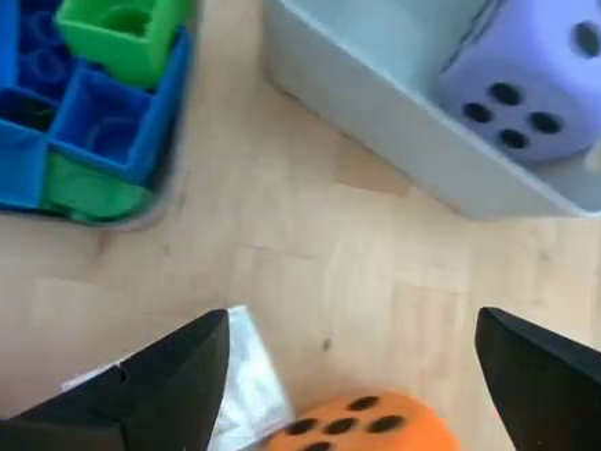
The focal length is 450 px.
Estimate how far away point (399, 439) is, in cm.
17.9
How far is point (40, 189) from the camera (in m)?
0.174
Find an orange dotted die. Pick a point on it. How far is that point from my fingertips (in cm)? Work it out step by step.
Where the fingertips would meet: at (352, 326), depth: about 10.9 cm
Orange dotted die: at (369, 443), depth: about 18.1 cm
Forward = object depth - fingertip depth = 18.1 - 10.9 = 7.2 cm
Right of the fingertips: about 1.4 cm
Down from the fingertips: about 6.0 cm
Distance = sqrt(forward^2 + right^2 + down^2) = sqrt(7.2^2 + 1.4^2 + 6.0^2) = 9.5 cm
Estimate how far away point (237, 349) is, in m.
0.221
